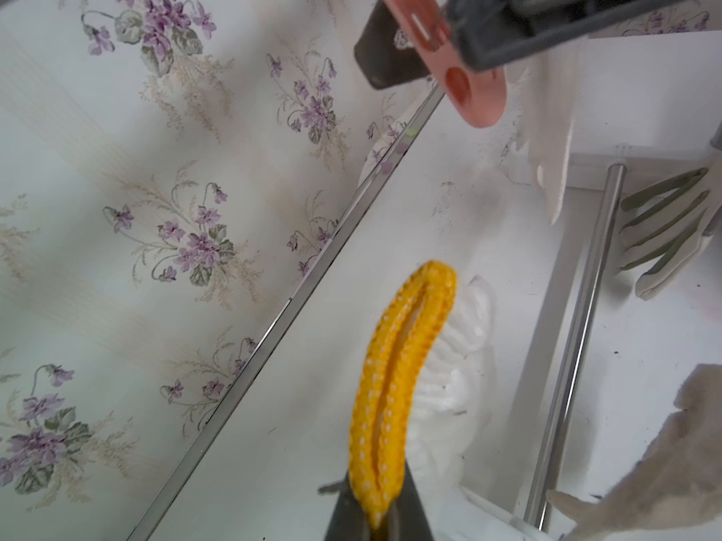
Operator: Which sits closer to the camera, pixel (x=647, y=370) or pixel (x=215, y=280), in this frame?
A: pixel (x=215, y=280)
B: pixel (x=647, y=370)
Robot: B
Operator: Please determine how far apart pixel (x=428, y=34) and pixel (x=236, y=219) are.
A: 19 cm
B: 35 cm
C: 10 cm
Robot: B
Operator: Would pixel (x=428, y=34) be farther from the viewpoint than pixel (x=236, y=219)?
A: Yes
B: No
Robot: B
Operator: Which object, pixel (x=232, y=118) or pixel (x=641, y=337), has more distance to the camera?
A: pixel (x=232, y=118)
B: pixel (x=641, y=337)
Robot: A
